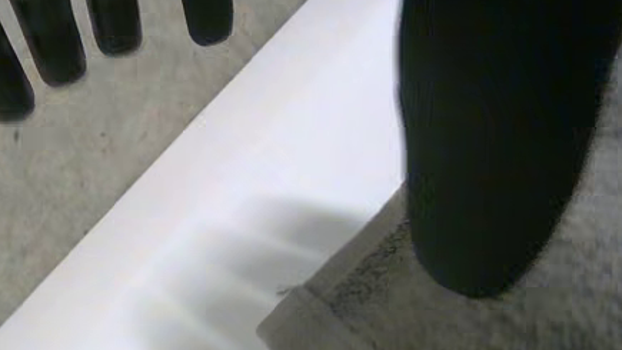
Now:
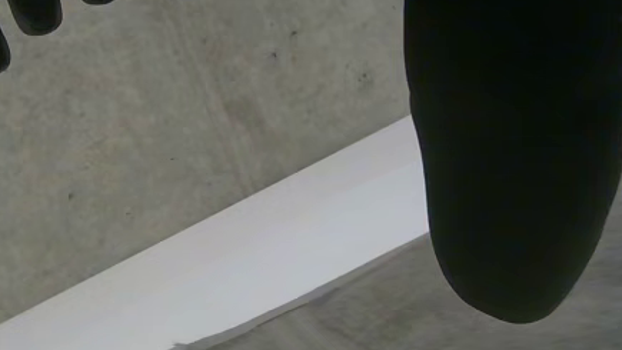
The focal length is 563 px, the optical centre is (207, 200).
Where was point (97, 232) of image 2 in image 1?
[71, 172]
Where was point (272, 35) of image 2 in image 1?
out of view
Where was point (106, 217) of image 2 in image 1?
[75, 149]
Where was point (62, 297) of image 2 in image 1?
[57, 275]
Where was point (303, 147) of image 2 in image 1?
out of view
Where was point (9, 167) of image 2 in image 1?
out of view
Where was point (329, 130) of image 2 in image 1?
out of view
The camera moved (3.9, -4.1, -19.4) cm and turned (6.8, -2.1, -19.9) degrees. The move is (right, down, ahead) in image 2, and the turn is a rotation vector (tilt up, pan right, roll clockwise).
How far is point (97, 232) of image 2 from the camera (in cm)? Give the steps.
Match in image 1: (71, 172)
Lens distortion: small
Corrected for the turn = (71, 172) rotated by (-6.8, 2.1, 19.9) degrees = (99, 197)
Disparity in y = 197 - 232 = -35 px
Pixels from centre = 197 - 200 = -3 px
Depth = (focal length * move down - pixels from centre * move ahead) / disparity = (563 * (-4.1) - (-3) * (-19.4)) / (-35) = (-2308.3 - 58.2) / (-35) = -2366.5 / (-35) = 67.6 cm
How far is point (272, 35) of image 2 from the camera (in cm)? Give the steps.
Match in image 1: out of view, so can't triangulate
Depth by eye ≈ 71.5 cm
